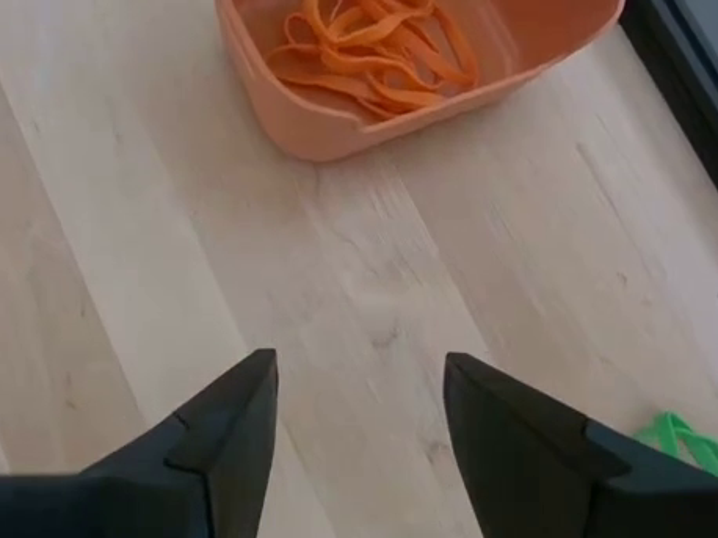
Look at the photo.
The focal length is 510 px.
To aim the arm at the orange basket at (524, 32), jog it 0.089 m to the right and 0.083 m up.
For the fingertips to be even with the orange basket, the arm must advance 0.173 m.
